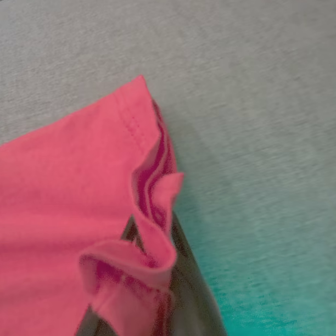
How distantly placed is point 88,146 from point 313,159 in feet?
0.332

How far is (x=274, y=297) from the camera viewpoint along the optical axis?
9.6 cm

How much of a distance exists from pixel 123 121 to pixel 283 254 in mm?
90

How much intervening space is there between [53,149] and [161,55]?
84mm

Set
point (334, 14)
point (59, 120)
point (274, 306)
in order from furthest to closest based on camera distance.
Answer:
1. point (334, 14)
2. point (59, 120)
3. point (274, 306)

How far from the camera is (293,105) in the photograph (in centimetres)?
13.7

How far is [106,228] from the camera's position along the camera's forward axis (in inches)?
4.25

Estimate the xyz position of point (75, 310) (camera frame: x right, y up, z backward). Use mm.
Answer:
(-35, -53, -94)

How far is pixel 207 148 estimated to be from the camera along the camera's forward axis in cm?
12.8

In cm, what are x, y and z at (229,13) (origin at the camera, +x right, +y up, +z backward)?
(3.8, 9.6, -18.0)

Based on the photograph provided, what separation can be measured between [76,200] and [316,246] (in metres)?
0.098

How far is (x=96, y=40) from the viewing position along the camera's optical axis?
182mm

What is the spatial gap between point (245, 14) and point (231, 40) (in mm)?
26

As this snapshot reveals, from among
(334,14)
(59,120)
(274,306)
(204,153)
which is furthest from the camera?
(334,14)

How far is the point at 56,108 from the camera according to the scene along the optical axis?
5.99 inches

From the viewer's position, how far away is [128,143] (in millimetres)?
127

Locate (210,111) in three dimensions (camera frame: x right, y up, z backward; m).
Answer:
(0.021, 0.028, -0.140)

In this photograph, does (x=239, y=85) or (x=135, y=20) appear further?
(x=135, y=20)

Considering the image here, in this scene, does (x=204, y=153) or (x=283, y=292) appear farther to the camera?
(x=204, y=153)

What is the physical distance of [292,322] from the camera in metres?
0.091

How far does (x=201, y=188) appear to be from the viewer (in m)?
0.119

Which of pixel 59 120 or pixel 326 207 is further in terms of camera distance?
pixel 59 120
